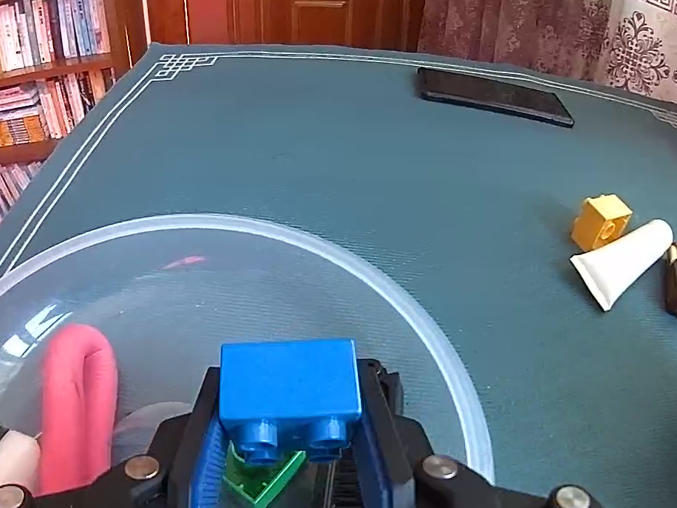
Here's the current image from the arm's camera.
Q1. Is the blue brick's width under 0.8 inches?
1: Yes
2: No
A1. 2

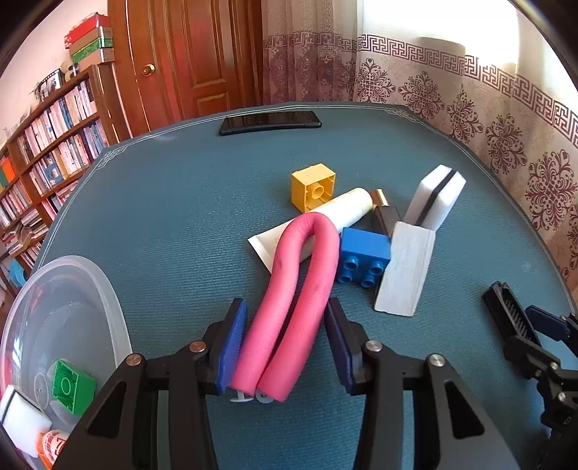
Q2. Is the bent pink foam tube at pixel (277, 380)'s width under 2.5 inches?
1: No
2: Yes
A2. 2

